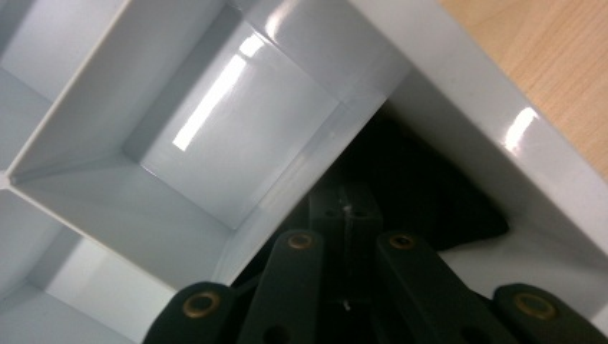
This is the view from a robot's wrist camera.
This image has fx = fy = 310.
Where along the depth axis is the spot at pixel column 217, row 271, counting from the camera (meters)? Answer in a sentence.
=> From the viewpoint of this photo, the spot at pixel column 217, row 271 is 0.102 m away.
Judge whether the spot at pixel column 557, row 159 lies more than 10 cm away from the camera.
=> nope
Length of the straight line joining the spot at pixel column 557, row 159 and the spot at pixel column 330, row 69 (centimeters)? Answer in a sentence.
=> distance from the spot at pixel column 557, row 159 to the spot at pixel column 330, row 69 is roughly 6.2 cm
